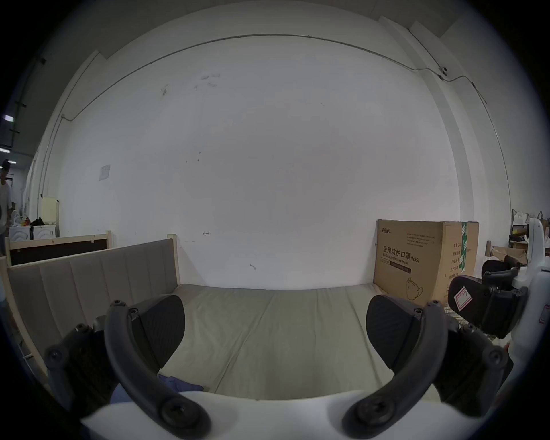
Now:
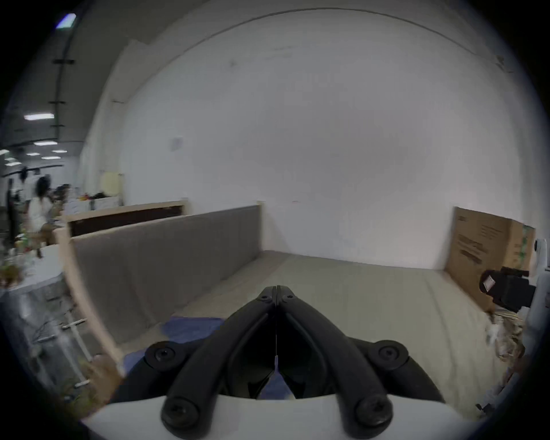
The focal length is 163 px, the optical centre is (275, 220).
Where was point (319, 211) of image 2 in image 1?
[228, 241]
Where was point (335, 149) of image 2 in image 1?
[242, 177]
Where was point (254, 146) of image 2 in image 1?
[167, 178]
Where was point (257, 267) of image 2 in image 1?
hidden
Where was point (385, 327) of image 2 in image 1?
[291, 360]
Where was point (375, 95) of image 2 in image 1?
[288, 119]
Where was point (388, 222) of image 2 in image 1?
[302, 245]
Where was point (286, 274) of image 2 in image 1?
[195, 309]
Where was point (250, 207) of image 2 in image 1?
[162, 241]
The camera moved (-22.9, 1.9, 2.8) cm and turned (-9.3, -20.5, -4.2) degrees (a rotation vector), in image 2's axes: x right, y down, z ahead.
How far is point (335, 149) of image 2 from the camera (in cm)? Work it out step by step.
Same point in image 1: (242, 177)
Lens distortion: too large to triangulate
Depth by eye: about 99.0 cm
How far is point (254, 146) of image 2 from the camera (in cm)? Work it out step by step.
Same point in image 1: (167, 178)
Lens distortion: too large to triangulate
Depth by eye: about 119.1 cm
